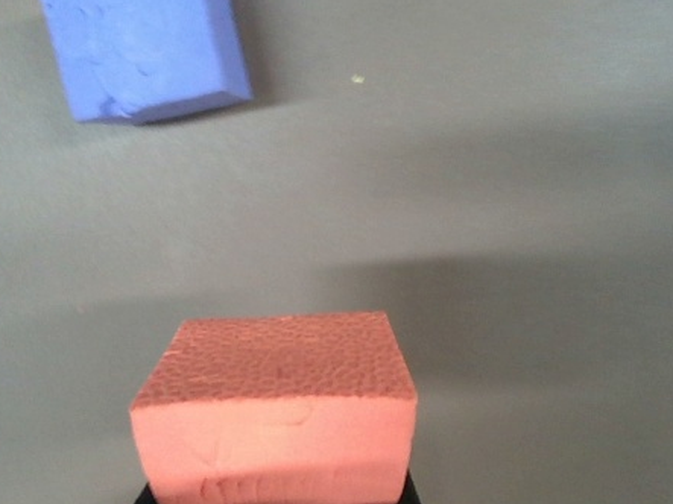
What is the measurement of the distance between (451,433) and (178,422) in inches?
8.84

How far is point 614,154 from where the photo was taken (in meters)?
0.28

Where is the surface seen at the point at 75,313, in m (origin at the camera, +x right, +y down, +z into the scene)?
(-0.137, 0.032, 0.304)

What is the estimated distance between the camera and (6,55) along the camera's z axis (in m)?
0.28

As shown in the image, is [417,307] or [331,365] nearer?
[331,365]

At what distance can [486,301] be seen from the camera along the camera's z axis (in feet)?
0.97

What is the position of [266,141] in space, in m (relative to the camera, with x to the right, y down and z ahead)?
(-0.034, -0.052, 0.285)

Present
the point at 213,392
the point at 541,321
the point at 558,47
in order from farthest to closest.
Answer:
the point at 541,321 > the point at 558,47 > the point at 213,392

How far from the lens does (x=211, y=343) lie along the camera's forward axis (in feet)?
0.47

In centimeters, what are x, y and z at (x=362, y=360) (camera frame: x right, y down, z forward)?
(0.6, 2.5, 13.3)

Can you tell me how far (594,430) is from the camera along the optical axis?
306mm

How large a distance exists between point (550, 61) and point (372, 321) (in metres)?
0.18

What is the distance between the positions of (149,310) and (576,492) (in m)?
0.25

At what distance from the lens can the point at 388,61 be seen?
0.906ft

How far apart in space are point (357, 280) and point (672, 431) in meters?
0.18

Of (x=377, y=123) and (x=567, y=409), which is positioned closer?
(x=377, y=123)

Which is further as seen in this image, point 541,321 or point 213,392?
point 541,321

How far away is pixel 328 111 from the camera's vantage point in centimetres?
28.1

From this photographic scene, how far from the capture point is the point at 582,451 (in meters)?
0.31

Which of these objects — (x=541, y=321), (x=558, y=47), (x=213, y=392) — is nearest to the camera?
(x=213, y=392)

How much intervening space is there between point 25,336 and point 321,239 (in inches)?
6.60

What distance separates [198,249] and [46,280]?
8.3 centimetres

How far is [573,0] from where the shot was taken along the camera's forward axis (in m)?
0.27
